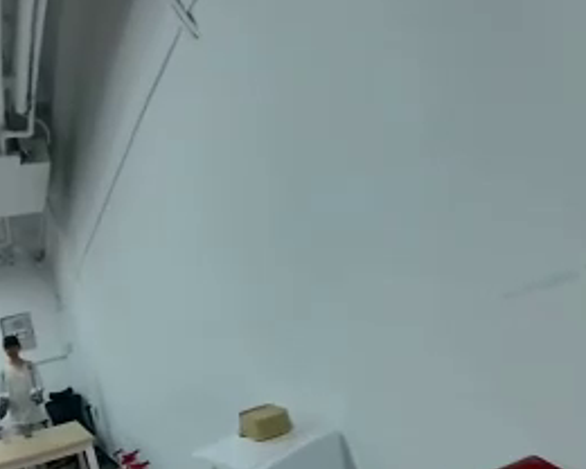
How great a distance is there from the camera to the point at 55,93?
236.0cm

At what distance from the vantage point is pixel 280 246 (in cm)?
97.4

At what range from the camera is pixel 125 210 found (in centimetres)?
175.4

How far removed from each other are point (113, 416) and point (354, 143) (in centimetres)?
306.7

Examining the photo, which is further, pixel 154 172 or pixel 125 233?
pixel 125 233

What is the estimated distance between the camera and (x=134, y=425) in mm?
2122

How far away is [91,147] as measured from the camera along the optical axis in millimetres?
2059

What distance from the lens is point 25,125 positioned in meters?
1.826

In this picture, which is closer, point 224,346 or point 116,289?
point 224,346

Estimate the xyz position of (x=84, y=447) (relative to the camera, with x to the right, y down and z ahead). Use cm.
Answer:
(-113.9, 126.8, 150.2)

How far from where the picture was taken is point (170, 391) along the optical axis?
158.2 cm

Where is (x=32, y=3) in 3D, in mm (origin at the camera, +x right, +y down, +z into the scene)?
(-1023, -1172, 1197)

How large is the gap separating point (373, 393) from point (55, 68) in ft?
9.551

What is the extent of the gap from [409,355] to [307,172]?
46.4cm

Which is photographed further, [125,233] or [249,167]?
[125,233]

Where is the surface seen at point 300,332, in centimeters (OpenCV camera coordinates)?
(3.0, 25.8, 94.1)

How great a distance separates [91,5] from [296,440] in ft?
7.881

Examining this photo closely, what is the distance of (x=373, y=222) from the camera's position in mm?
782

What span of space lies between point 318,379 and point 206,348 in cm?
57.4

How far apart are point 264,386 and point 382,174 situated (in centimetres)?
70.7

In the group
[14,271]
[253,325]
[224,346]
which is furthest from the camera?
[14,271]

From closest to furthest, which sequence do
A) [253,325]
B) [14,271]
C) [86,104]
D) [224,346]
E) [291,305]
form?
1. [291,305]
2. [253,325]
3. [224,346]
4. [86,104]
5. [14,271]

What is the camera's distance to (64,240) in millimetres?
3121
